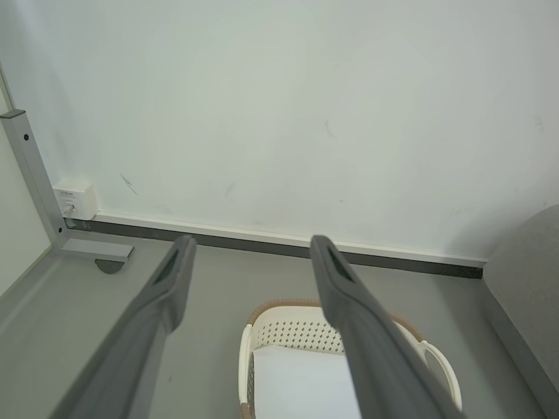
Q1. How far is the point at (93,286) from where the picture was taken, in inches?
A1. 24.2

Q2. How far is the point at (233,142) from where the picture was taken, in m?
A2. 0.637

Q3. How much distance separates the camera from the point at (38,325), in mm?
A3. 512

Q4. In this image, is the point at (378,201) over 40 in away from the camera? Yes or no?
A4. No

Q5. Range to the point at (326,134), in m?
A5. 0.630

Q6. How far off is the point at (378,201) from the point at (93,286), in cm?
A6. 71.6

